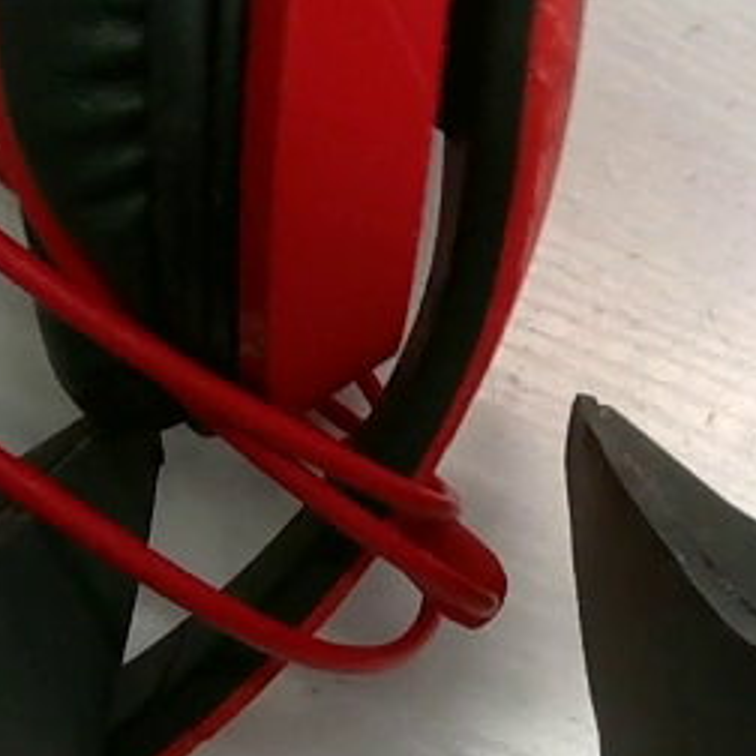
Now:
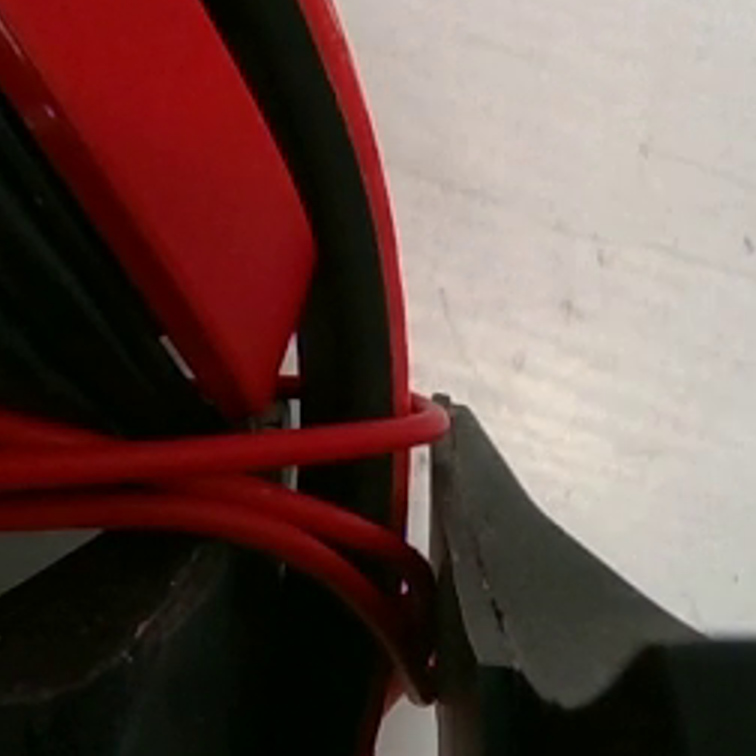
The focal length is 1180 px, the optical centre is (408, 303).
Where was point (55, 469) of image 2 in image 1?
moved
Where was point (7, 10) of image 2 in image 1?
moved
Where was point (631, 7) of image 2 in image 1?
out of view
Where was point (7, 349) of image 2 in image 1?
moved
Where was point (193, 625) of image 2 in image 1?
on the gripper
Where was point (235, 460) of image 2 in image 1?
on the gripper
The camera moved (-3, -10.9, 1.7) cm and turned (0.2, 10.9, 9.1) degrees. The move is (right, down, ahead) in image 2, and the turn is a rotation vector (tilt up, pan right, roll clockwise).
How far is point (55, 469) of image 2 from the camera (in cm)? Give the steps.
Match in image 1: it moved, so can't triangulate
Depth: about 8.8 cm
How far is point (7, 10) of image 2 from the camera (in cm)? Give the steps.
Match in image 1: it moved, so can't triangulate
Depth: about 7.3 cm
